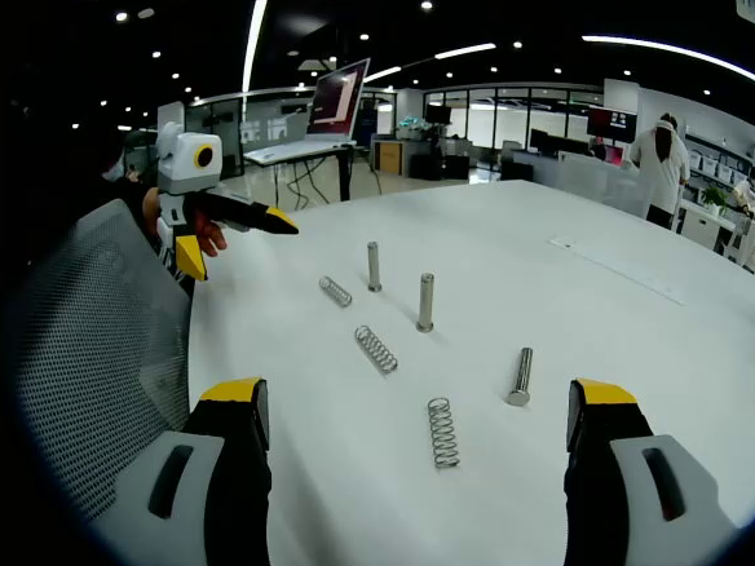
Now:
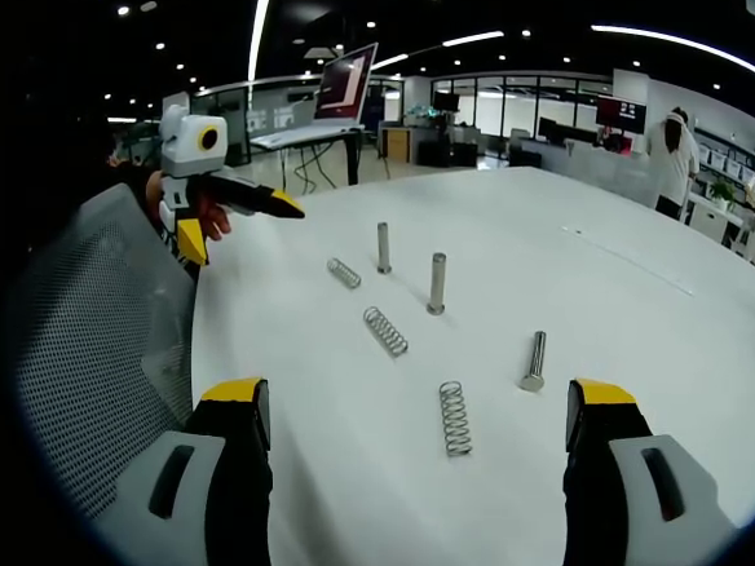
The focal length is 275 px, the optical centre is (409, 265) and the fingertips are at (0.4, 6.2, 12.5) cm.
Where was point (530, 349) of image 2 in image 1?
[517, 365]
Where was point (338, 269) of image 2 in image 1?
[329, 287]
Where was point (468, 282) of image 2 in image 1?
[457, 299]
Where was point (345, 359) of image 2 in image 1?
[338, 376]
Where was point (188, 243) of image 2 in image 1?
[186, 258]
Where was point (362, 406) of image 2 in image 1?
[355, 421]
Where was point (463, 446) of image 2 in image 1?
[451, 459]
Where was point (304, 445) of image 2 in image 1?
[303, 456]
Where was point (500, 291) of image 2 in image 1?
[489, 307]
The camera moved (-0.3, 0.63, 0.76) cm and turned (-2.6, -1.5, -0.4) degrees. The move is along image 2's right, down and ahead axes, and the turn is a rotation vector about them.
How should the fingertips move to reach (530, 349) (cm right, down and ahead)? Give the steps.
Match in image 1: (517, 365)
Lens distortion: too large to triangulate
Estimated depth: about 20.9 cm
Right of the camera: about 10.3 cm
Down from the camera: about 7.1 cm
Offset = (right, down, depth) - fingertips = (10.3, 7.1, 20.9) - (0.4, 6.2, 12.5) = (9.9, 0.9, 8.4) cm
Between the fingers? no
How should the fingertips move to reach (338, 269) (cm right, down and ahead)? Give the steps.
Match in image 1: (329, 287)
Lens distortion: small
Without the rotation = (329, 287) rotated by (2.6, 1.5, 0.4) degrees = (337, 274)
Disparity in y = 274 - 269 = 5 px, too small to triangulate
Estimated depth: about 30.5 cm
Right of the camera: about -8.1 cm
Down from the camera: about 0.4 cm
Offset = (right, down, depth) - fingertips = (-8.1, 0.4, 30.5) - (0.4, 6.2, 12.5) = (-8.5, -5.8, 18.0) cm
Between the fingers? no
